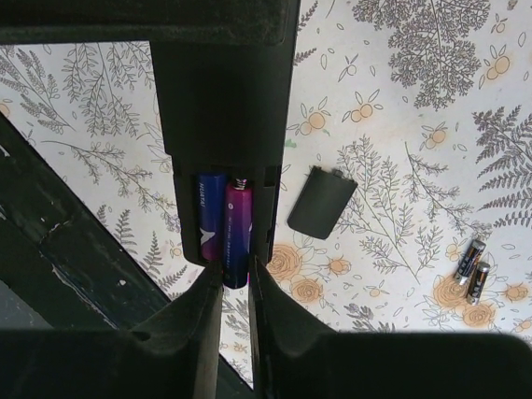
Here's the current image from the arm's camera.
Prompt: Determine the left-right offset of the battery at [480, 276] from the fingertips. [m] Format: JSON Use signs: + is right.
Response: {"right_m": 0.215}

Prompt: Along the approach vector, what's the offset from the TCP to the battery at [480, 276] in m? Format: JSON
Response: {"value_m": 0.089}

